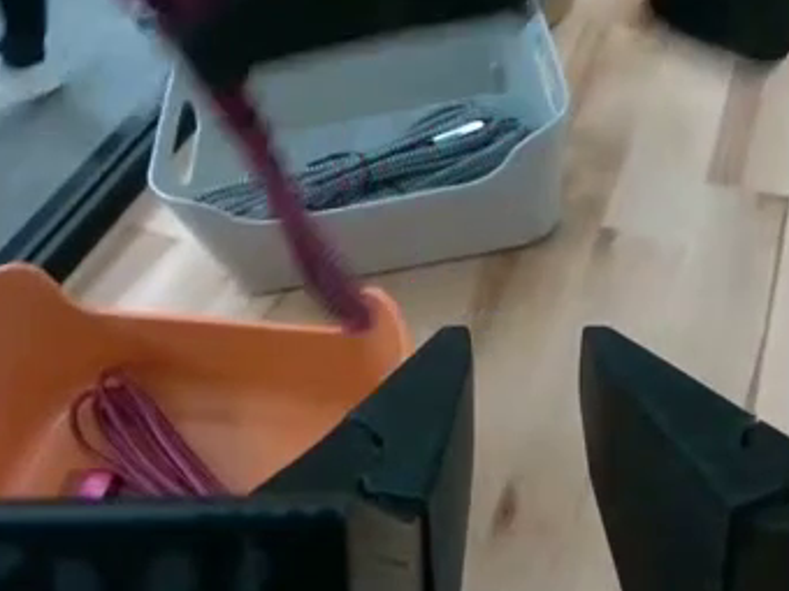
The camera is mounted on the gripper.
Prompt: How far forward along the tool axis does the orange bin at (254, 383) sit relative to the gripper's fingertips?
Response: around 0.199 meters

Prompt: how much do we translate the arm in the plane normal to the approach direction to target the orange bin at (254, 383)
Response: 0.104 meters to the left, 0.129 meters down

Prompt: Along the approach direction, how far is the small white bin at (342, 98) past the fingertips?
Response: around 0.358 meters

